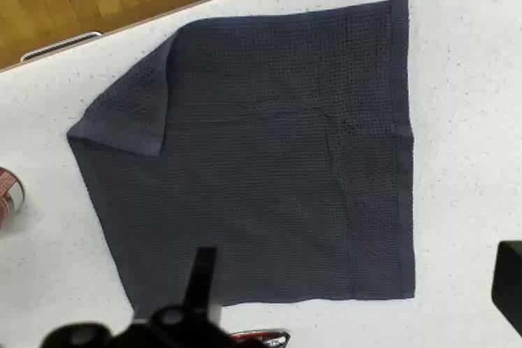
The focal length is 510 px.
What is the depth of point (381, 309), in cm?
63.8
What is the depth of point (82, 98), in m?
0.50
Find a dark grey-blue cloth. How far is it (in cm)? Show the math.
Position in the image: (243, 141)
Opposite edges: (81, 171), (412, 147)
Size in pixels = √((412 − 81)² + (171 − 147)²) = 332 px
True size ≈ 34.4 cm
Depth = focal length × true size ÷ size in pixels = 510 × 34.4 ÷ 332 = 52.8 cm
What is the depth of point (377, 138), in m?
0.52
